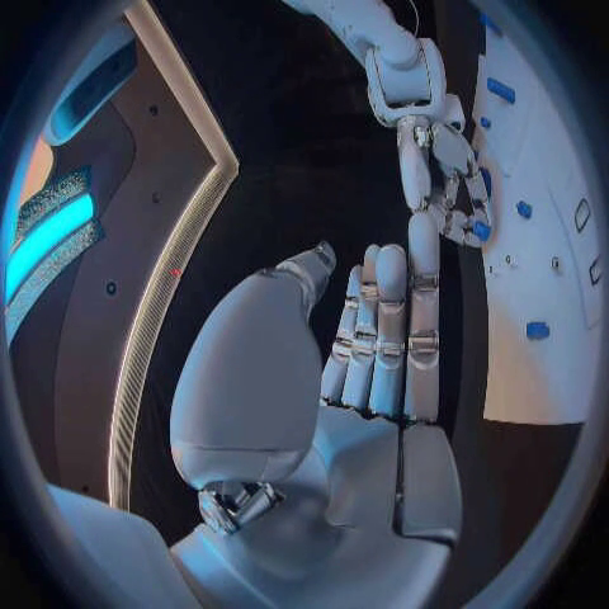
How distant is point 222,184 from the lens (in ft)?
4.577

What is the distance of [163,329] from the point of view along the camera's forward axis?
87.6 cm

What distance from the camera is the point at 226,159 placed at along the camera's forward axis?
141.7cm

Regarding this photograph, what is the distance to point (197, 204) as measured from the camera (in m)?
1.155

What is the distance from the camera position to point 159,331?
2.782 ft

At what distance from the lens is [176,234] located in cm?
99.2

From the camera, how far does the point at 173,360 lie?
773 millimetres
